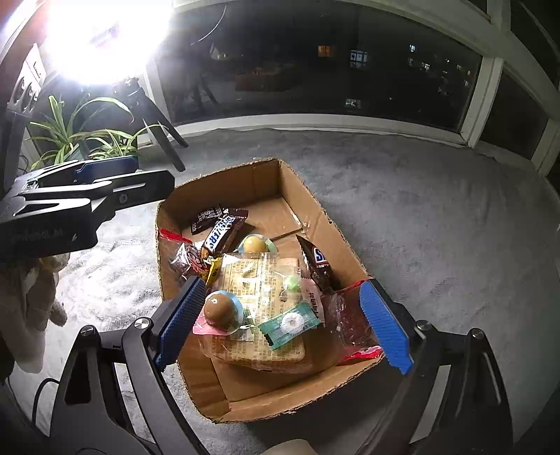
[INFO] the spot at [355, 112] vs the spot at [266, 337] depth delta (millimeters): 304
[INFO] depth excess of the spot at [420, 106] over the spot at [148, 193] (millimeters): 320
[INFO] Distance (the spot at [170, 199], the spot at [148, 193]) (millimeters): 158
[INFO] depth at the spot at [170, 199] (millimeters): 248
